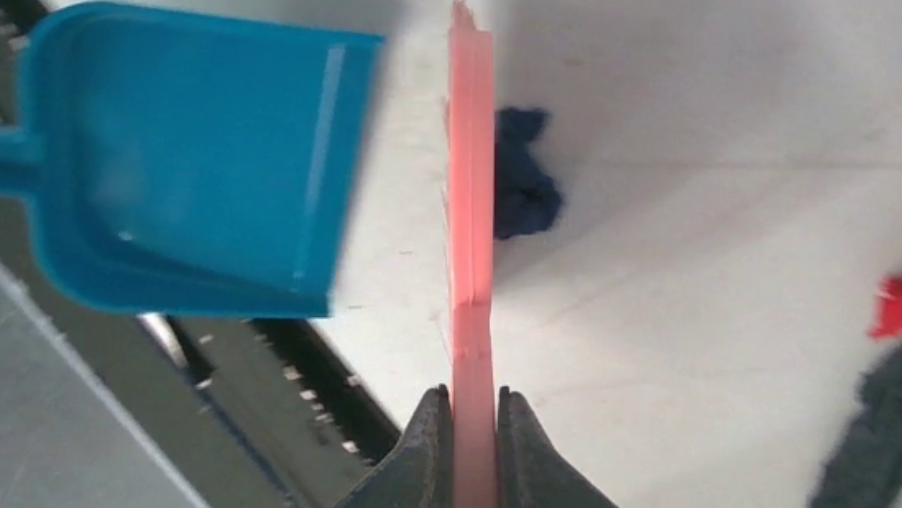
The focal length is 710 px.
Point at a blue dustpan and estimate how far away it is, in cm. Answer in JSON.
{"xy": [176, 158], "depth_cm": 26.2}
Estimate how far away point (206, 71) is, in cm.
24.5
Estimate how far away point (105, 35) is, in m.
0.23
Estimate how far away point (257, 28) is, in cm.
23.6
